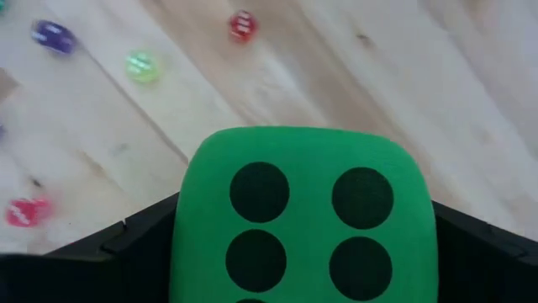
Q1. Looking at a see-through print of this image from behind, is the green die seen at [305, 226] to the right or left of the purple-blue die seen at [53, 36]?
A1. Left

Q2. If you cut the picture in two and binned the half with the purple-blue die seen at [53, 36], which half, left or right, did you bin?
A2. Left

Q3. If you swept your eyes down from the top edge of the picture, which of the green die seen at [305, 226] or the purple-blue die seen at [53, 36] would you come to first?
A3. The purple-blue die

